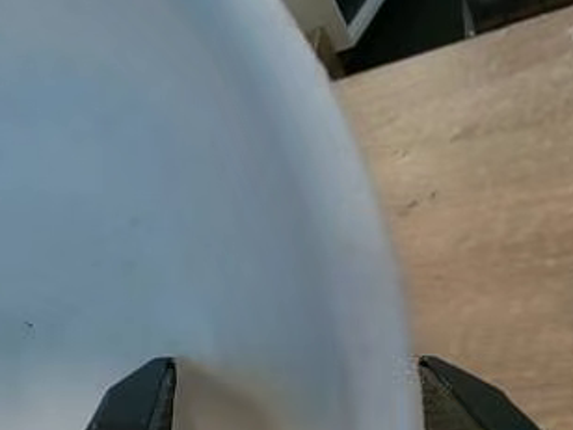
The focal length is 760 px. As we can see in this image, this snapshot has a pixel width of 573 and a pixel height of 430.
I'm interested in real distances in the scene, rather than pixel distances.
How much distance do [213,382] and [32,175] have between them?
45 millimetres

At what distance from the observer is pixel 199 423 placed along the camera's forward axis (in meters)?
0.102

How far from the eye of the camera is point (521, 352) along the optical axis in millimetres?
279

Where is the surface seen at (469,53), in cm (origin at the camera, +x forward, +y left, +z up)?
(51.4, -11.8, 10.4)

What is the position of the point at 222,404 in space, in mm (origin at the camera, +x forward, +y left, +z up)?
(100, 9, -26)

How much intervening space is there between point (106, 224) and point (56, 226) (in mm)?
10

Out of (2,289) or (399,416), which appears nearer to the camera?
(399,416)

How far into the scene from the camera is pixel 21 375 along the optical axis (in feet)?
0.384

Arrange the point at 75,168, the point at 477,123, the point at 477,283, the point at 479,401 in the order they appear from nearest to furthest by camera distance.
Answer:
the point at 479,401, the point at 75,168, the point at 477,283, the point at 477,123

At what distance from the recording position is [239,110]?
78mm

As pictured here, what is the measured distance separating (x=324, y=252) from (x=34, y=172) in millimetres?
64

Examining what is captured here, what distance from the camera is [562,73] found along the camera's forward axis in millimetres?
434

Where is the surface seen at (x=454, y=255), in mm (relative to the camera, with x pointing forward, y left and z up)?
(346, -75, -19)

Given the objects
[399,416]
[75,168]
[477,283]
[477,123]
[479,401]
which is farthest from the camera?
[477,123]

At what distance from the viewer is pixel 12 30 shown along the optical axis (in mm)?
107

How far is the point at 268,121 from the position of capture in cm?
7.3

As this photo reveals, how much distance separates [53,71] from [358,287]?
0.062 m

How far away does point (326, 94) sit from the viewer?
7.1 cm

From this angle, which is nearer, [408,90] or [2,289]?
[2,289]

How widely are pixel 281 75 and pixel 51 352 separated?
6.7 cm

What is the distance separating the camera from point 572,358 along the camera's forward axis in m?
0.267

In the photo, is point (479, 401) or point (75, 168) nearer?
point (479, 401)

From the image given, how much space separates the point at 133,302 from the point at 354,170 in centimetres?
5.1
